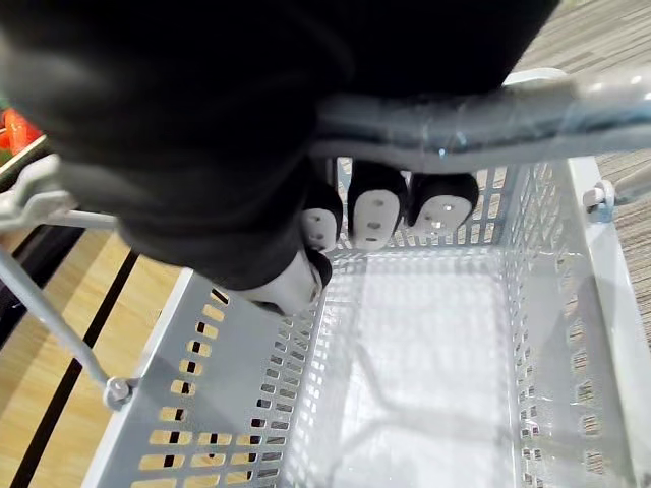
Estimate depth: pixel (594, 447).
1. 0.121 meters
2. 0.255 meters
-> 1
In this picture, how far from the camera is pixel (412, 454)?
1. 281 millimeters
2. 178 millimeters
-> 1
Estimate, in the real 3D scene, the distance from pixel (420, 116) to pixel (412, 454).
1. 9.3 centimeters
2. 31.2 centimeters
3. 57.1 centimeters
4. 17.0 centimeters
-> 2
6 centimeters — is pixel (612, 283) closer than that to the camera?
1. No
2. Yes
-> 1
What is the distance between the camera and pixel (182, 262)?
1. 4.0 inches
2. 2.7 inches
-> 2
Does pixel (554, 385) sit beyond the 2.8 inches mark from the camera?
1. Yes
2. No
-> 1
